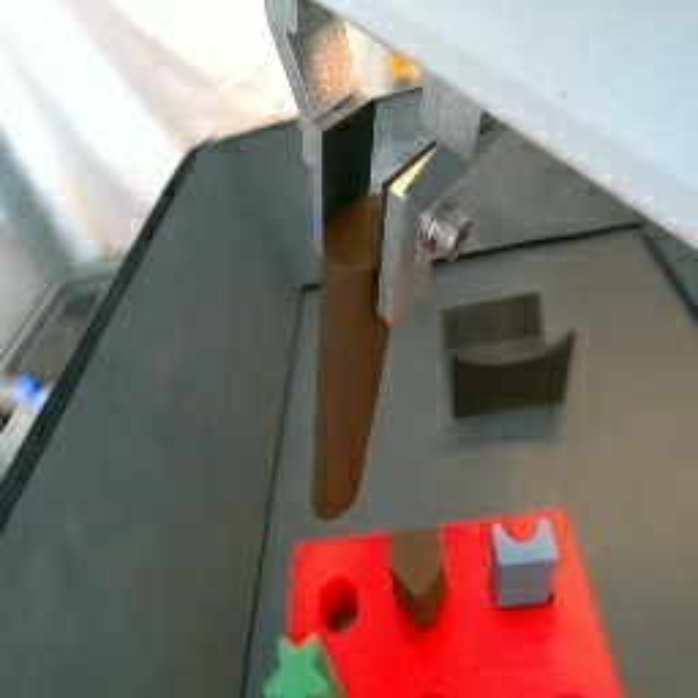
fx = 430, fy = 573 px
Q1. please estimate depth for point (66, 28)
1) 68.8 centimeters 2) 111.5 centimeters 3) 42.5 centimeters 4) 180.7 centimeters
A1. 1

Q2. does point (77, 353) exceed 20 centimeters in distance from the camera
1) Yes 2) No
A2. 1

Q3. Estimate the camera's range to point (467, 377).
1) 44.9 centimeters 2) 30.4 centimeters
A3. 1

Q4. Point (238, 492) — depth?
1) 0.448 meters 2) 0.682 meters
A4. 1

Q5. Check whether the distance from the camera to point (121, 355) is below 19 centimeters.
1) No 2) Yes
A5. 1

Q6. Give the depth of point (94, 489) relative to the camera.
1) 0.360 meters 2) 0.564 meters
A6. 1

